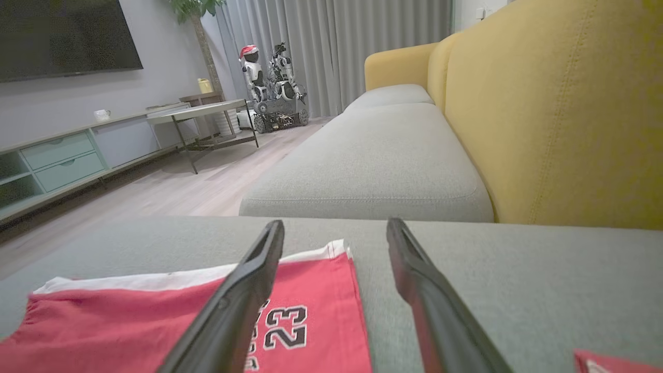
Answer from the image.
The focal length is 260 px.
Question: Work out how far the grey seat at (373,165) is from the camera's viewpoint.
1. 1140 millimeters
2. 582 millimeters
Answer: 2

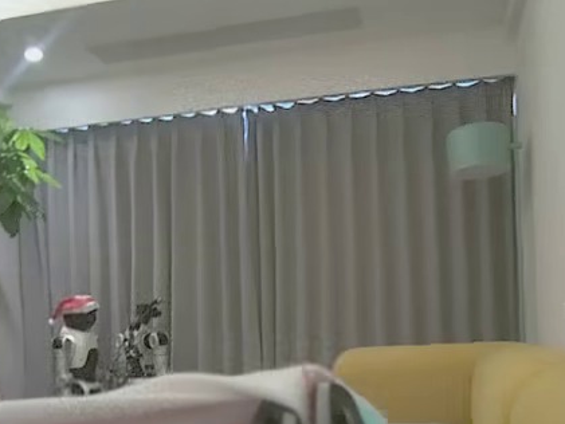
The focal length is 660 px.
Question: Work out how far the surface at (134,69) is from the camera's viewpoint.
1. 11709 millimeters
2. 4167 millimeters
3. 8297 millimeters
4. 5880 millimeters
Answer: 2

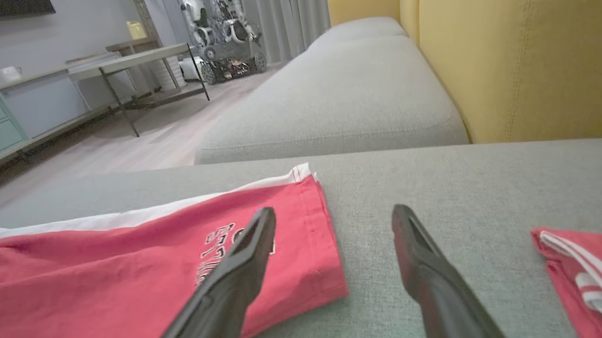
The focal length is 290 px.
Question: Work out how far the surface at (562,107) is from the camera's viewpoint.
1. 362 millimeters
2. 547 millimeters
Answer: 1

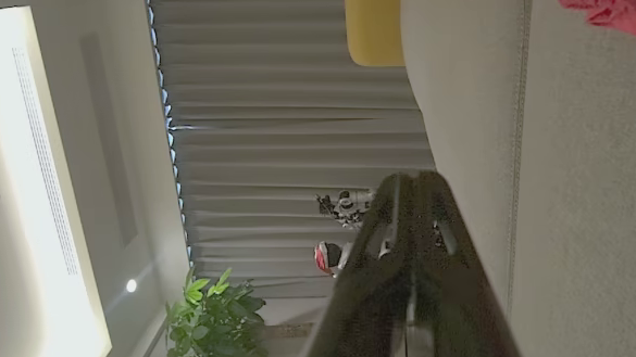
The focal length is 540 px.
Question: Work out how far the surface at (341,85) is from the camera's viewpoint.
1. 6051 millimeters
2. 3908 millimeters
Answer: 2

